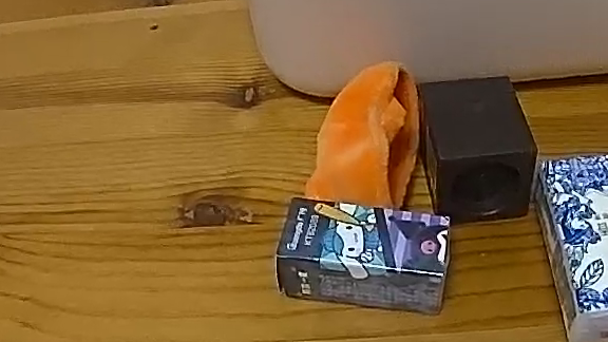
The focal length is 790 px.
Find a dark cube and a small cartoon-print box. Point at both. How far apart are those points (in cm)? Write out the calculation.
Dark cube: pixel (478, 147), depth: about 24.4 cm
Small cartoon-print box: pixel (364, 254), depth: about 22.5 cm
Offset across the image: about 4.8 cm
Depth offset = 24.4 - 22.5 = 1.9 cm
Straight-line distance = sqrt(offset across the image^2 + depth offset^2) = sqrt(4.8^2 + 1.9^2) = 5.2 cm
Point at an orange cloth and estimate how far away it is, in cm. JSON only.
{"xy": [367, 131], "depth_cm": 24.3}
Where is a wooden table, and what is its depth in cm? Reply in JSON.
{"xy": [45, 152], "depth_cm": 29.6}
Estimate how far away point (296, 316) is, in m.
0.239
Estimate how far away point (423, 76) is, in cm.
29.3
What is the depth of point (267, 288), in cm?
24.7
